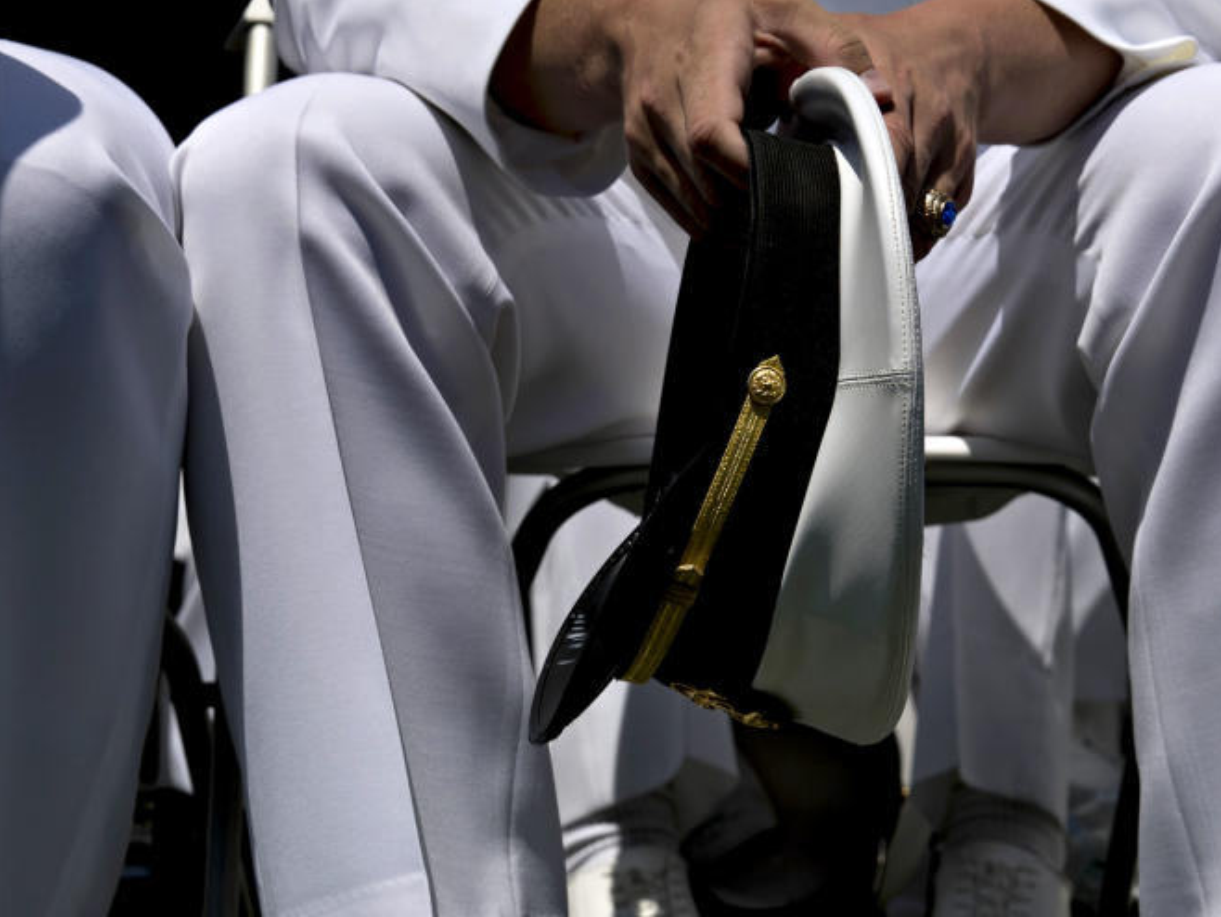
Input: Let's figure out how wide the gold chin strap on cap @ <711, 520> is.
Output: Something like 0.01 meters.
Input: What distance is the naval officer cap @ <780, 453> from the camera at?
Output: That's 1.25 meters.
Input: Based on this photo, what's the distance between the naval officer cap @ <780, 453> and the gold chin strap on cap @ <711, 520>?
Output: The distance is about 0.04 meters.
